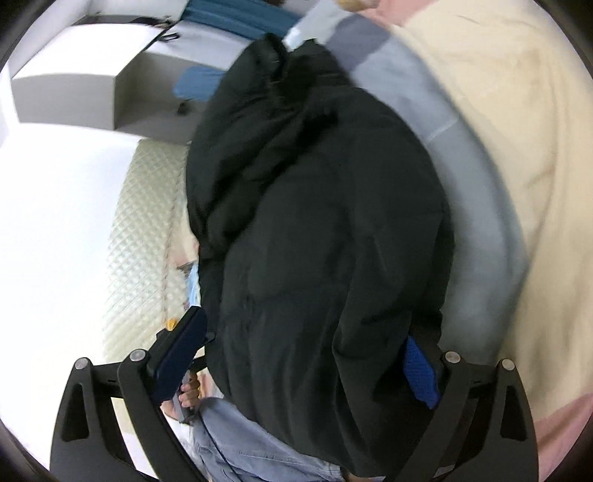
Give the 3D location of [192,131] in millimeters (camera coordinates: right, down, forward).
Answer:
(-729, -820, 1389)

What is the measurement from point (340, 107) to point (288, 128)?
6.7 cm

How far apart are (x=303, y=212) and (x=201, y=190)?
20.1 centimetres

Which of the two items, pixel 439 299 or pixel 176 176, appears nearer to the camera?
pixel 439 299

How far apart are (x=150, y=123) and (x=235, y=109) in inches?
58.53

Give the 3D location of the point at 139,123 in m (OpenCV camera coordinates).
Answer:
(-1.076, -0.844, 1.156)

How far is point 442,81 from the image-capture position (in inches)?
5.19

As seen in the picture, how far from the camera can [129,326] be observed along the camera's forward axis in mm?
888

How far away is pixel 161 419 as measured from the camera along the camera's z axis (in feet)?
0.134

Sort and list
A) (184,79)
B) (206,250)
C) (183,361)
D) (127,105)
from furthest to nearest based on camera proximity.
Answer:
(127,105) > (184,79) > (206,250) > (183,361)

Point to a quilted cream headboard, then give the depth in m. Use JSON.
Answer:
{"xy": [145, 241], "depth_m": 1.035}

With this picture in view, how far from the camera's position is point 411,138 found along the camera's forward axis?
14.1cm

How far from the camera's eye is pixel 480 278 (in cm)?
11.9

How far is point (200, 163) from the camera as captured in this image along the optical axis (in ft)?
1.059

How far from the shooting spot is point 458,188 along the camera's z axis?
5.51 inches

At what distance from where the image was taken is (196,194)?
0.363m

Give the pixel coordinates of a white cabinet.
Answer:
[74,85]

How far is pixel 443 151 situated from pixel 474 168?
0.034 metres
